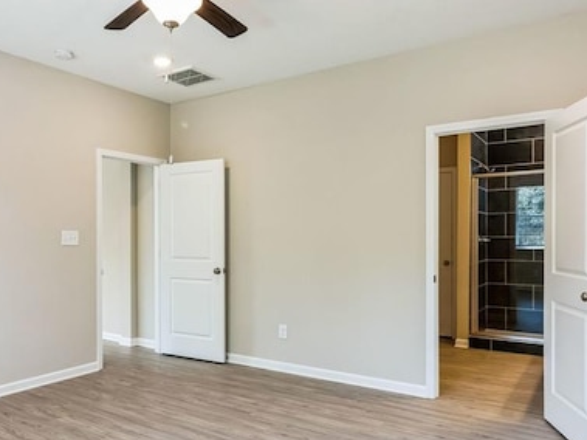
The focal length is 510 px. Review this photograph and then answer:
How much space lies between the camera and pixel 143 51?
3967mm

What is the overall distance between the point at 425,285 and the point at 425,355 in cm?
55

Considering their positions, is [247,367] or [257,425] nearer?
[257,425]

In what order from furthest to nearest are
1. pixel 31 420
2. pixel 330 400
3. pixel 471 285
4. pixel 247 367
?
pixel 471 285
pixel 247 367
pixel 330 400
pixel 31 420

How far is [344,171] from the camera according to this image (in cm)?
451

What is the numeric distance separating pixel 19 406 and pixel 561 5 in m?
4.61

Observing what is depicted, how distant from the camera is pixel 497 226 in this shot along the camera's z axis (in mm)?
7024

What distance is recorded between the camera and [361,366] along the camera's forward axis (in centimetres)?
437

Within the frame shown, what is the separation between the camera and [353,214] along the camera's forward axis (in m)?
4.45

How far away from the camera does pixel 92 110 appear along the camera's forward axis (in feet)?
15.1

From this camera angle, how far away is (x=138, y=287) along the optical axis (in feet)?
18.8

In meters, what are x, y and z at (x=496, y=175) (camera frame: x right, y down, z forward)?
(2.53, -0.54, 6.91)

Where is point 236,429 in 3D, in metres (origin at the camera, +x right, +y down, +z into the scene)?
(-0.38, 1.37, 3.24)

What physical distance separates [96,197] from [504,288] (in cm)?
521

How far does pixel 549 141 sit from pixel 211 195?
2879 mm

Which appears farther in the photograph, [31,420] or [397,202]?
[397,202]

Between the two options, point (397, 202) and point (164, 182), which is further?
point (164, 182)

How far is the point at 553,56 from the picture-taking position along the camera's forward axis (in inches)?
148

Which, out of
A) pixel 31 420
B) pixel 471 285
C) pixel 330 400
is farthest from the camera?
pixel 471 285

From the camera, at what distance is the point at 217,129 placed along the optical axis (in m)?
5.22

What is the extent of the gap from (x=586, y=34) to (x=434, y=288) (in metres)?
1.96

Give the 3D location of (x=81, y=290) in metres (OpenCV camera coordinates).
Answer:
(-1.94, 0.64, 4.41)

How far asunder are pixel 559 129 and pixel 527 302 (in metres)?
3.83
